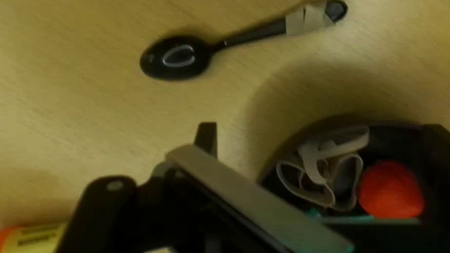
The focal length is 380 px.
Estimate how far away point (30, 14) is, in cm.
27.2
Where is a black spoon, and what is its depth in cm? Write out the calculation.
Location: (176, 58)
Edges: (141, 67), (342, 17)
Apparent size = sqrt((342 - 141)^2 + (67 - 17)^2) = 207 px
Real size: about 14.6 cm
Distance = focal length * real size / apparent size = 380 * 14.6 / 207 = 26.8 cm
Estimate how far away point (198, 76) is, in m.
0.28
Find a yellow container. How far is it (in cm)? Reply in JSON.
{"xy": [23, 246], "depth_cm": 31.3}
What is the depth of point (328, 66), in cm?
27.8
